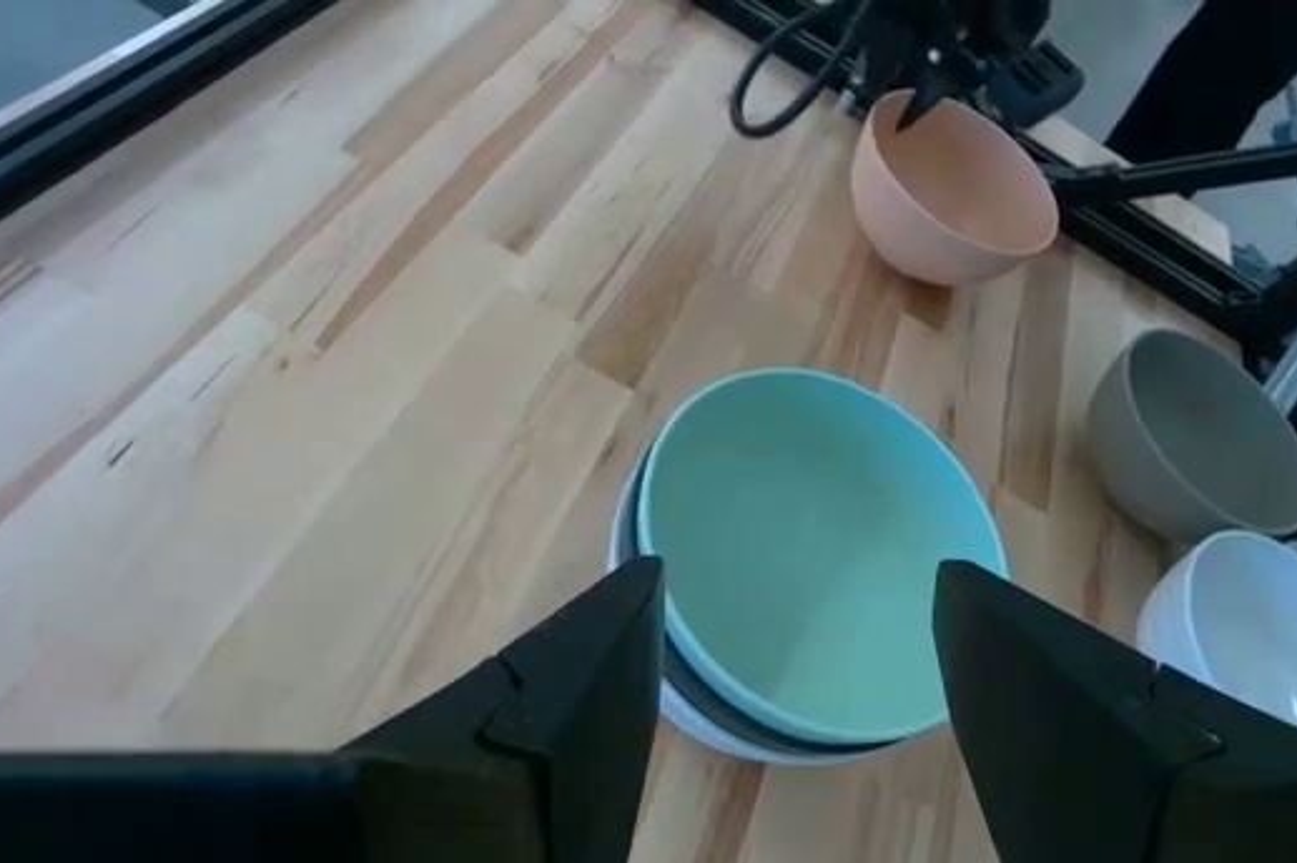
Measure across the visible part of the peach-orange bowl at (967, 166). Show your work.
Actual size ≈ 13.9 cm
Edge pixels: (868, 119), (1013, 265)
Size in the image = sqrt((1013 - 868)^2 + (265 - 119)^2) = 206 px
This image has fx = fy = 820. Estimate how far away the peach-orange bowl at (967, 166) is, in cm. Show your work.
Depth = focal length * actual size / size in the image = 820 * 13.9 / 206 = 55.3 cm
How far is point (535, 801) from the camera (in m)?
0.061
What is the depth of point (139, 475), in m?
0.325
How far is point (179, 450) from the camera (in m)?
0.335
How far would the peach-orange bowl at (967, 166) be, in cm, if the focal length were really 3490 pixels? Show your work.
Depth = focal length * actual size / size in the image = 3490 * 13.9 / 206 = 235.5 cm
